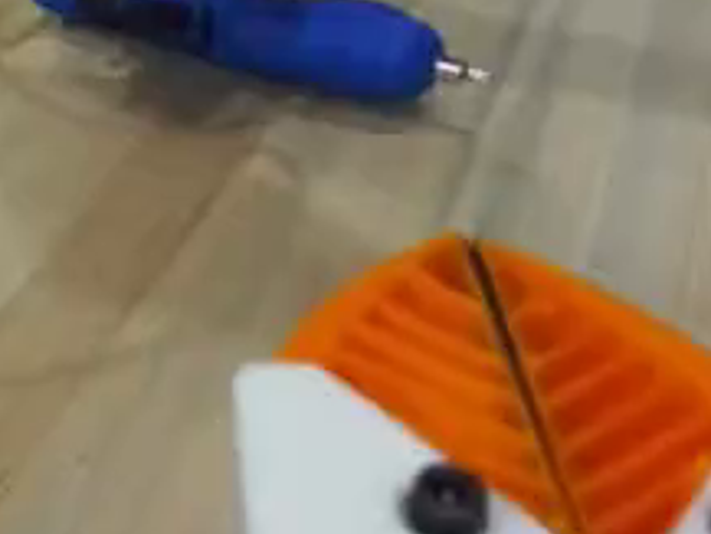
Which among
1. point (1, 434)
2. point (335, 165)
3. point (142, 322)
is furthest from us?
point (335, 165)

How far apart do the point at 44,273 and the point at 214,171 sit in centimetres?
9.7

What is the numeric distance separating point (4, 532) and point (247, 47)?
27.4cm

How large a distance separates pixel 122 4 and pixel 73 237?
0.154m

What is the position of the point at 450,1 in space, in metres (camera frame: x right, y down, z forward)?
(0.050, -0.144, 0.654)

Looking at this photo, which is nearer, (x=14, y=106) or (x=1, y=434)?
(x=1, y=434)

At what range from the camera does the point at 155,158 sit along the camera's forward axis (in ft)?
1.667

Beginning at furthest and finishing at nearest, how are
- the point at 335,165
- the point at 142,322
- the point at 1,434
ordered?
the point at 335,165, the point at 142,322, the point at 1,434

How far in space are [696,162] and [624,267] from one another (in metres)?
0.094

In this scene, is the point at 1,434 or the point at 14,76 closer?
the point at 1,434

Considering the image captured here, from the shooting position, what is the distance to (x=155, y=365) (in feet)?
1.343

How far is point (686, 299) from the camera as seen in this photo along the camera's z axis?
47.3 cm

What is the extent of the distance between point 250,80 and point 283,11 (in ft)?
0.137

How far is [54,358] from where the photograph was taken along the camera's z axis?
40.6cm

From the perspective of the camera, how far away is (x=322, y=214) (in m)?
0.490

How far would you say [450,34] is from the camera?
24.66 inches

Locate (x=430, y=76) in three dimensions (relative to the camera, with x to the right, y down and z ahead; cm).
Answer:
(3.3, -8.5, 54.2)

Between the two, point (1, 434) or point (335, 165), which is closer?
point (1, 434)

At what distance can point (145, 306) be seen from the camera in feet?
1.415

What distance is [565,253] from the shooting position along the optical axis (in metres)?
0.485

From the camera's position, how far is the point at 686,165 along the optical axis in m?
0.549

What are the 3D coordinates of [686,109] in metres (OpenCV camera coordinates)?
(0.154, -0.075, 0.588)

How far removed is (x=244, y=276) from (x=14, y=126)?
0.142 m
